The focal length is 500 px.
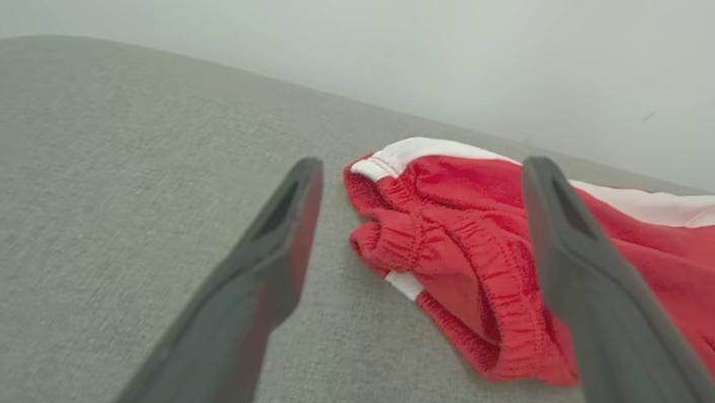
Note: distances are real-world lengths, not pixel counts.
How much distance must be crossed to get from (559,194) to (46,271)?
21.3 cm

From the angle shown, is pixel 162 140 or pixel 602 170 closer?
pixel 162 140

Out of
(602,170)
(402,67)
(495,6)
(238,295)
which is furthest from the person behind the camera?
(402,67)

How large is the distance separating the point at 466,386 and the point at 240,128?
21.3 cm

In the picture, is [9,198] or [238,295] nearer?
[238,295]

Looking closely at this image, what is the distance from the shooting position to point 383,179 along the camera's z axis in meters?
0.26

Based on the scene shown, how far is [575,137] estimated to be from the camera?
1.813ft

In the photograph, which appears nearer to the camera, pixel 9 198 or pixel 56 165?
pixel 9 198

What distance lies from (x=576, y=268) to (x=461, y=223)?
5.53 inches

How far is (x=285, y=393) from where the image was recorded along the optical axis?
7.53 inches

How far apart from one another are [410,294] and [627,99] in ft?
1.42

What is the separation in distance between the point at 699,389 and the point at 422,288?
0.18m

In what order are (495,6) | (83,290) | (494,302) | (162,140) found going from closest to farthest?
(494,302), (83,290), (162,140), (495,6)

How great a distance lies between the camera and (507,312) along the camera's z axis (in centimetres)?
18.9

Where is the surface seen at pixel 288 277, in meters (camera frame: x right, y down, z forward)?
(-0.011, 0.013, 0.088)

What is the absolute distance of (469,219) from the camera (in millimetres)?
217

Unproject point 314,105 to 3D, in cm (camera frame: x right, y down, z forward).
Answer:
(-3.2, -7.5, 38.0)

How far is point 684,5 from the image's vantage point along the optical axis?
45.2 centimetres

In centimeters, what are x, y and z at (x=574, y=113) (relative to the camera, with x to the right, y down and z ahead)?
(25.3, -10.2, 53.7)

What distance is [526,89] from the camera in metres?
0.53

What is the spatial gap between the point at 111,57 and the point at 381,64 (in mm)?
265

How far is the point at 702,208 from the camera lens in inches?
12.38

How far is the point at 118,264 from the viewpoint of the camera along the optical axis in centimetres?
22.5
